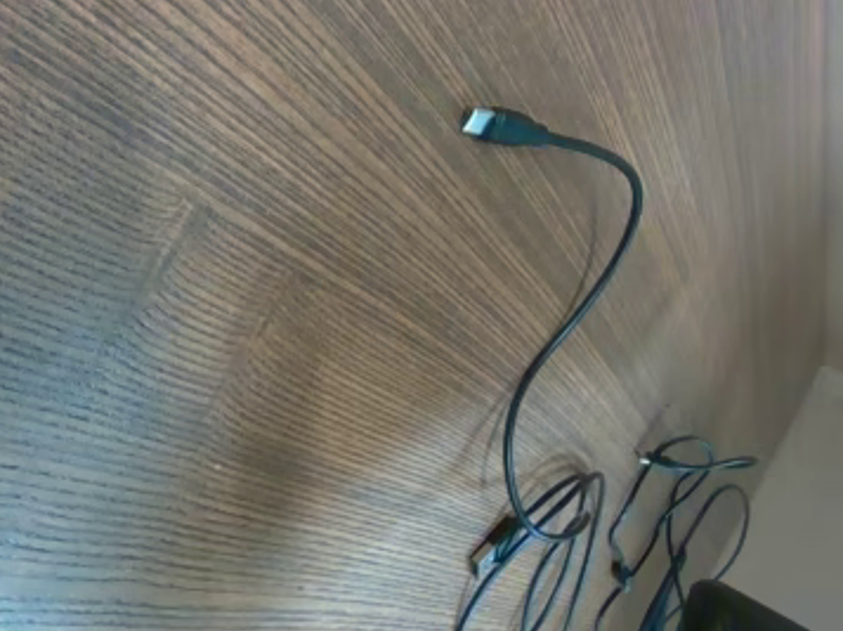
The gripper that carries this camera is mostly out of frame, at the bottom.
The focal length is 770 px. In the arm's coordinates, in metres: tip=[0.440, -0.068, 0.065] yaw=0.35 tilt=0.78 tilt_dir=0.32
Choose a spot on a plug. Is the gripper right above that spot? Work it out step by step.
Plug: at (497, 126)
Going straight down, the gripper lands at: (24, 379)
Gap right in the picture ≈ 0.148 m
Gap up in the picture ≈ 0.028 m
Picture right, in the arm's axes = (cos(yaw), sin(yaw)) = (cos(0.35), sin(0.35)) = (0.939, 0.343)
Picture up, in the arm's axes = (-sin(yaw), cos(yaw)) = (-0.343, 0.939)
Move = gap right * picture right + gap up * picture up = 0.148 * (0.939, 0.343) + 0.028 * (-0.343, 0.939) = (0.129, 0.077) m
Target = tip + move = (0.440, -0.068) + (0.129, 0.077) = (0.569, 0.009) m
Distance to move = sqrt(0.129^2 + 0.077^2) = 0.150 m
Lined up (within 0.02 m)? 0.150 >= 0.02, so no
